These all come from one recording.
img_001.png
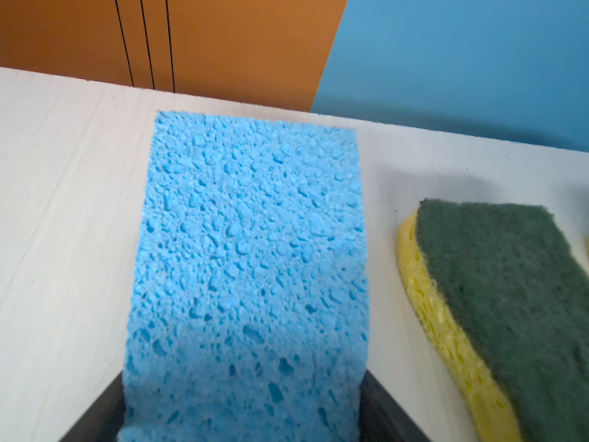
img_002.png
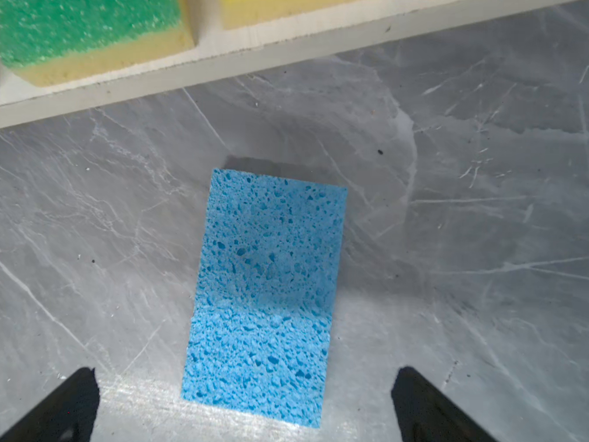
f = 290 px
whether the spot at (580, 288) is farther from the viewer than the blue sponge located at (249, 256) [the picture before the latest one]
Yes
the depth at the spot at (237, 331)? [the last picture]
15.7 centimetres, roughly.
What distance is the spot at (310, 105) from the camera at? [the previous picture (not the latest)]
Somewhere near 39.5 centimetres.
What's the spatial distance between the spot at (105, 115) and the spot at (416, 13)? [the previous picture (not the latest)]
I get 29.4 centimetres.
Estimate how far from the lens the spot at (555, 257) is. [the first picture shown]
Close to 14.1 centimetres.
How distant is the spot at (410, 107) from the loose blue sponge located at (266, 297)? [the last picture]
Straight line: 13.6 centimetres.
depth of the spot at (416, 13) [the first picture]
29.7 centimetres.
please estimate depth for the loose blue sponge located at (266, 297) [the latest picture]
Estimated at 15.9 centimetres.
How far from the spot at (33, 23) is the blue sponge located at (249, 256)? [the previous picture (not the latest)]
Close to 55.7 centimetres.
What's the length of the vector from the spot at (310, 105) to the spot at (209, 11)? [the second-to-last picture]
16.0 centimetres or so.
